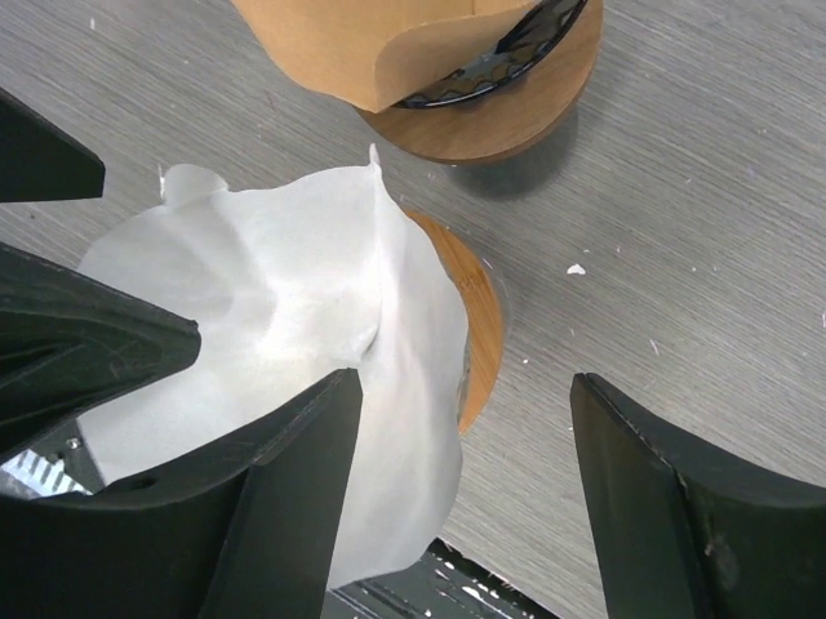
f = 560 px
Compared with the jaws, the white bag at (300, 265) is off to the left.
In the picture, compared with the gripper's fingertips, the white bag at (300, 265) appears higher.
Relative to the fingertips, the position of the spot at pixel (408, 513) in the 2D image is lower.
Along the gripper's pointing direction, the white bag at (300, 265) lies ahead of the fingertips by 1.7 centimeters.
